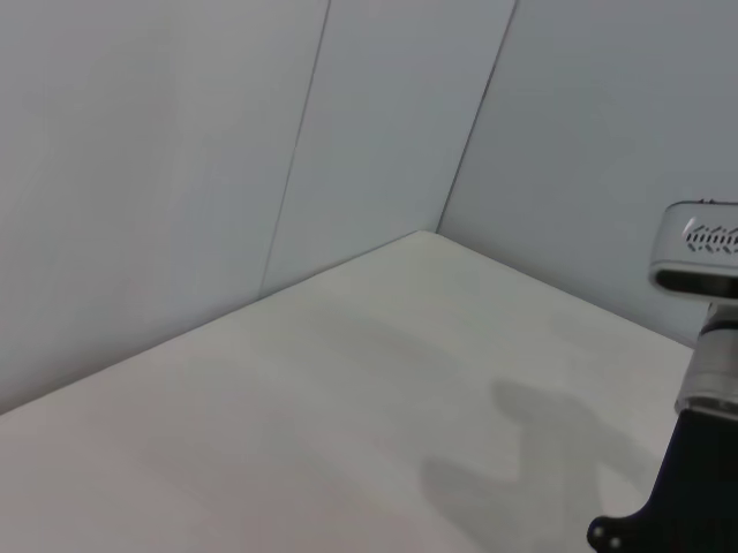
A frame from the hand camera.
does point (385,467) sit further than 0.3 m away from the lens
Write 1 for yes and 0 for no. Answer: 1
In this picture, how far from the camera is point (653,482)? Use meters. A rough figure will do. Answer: Around 0.56 m
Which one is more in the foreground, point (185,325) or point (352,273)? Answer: Point (185,325)
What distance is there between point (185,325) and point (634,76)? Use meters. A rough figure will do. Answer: Around 0.56 m
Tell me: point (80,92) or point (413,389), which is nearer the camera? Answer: Point (80,92)
